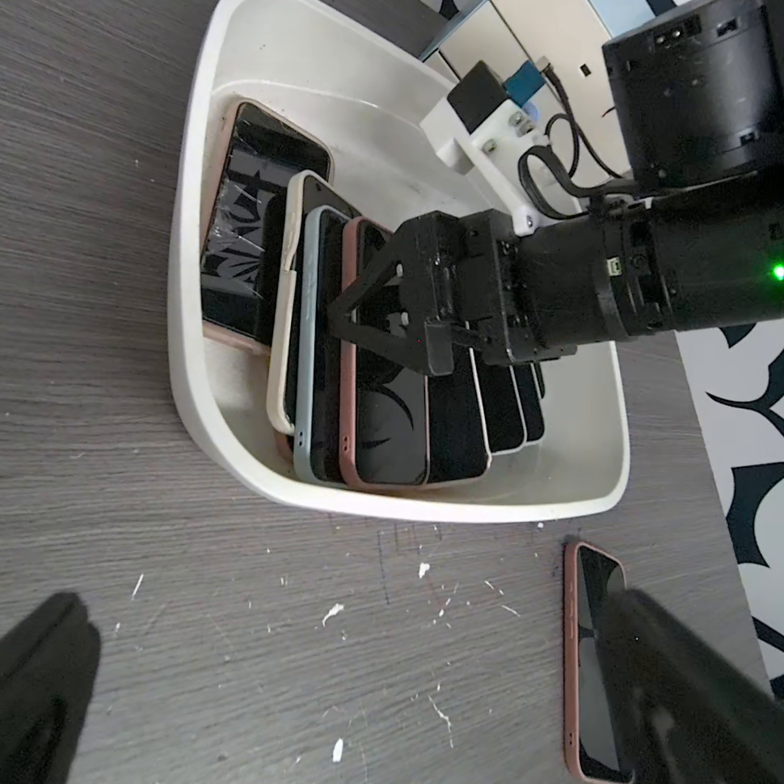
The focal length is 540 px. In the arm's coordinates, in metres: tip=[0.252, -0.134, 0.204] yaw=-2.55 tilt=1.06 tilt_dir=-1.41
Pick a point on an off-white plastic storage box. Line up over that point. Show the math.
Off-white plastic storage box: at (287, 55)
Where the gripper would land: (72, 606)
Error right in the image ≈ 0.062 m
Error up in the image ≈ 0.306 m
Image right, in the arm's axes = (cos(yaw), sin(yaw)) = (cos(-2.55), sin(-2.55)) = (-0.830, -0.558)
Image up, in the arm's axes = (-sin(yaw), cos(yaw)) = (0.558, -0.830)
Move = error right · image right + error up · image up = 0.062 · (-0.830, -0.558) + 0.306 · (0.558, -0.830) = (0.119, -0.289) m
Target = tip + move = (0.252, -0.134) + (0.119, -0.289) = (0.371, -0.423) m
Distance to move = √(0.119² + (-0.289)²) = 0.313 m
Lined up to begin with (within 0.02 m)? 0.313 ≥ 0.02, so no
